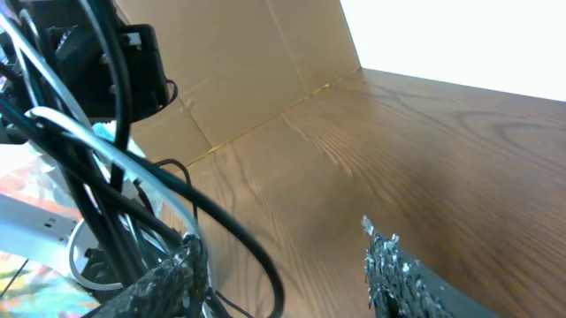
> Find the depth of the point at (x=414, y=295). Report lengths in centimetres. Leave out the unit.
6.3
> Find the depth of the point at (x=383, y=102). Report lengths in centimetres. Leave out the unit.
74.7
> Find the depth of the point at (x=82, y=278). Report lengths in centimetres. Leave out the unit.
36.5
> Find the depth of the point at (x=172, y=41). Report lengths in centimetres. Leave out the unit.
83.7
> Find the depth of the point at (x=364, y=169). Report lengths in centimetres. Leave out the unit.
56.2
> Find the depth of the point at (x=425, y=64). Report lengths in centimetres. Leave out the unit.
72.8
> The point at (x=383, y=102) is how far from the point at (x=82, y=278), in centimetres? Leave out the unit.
71.3
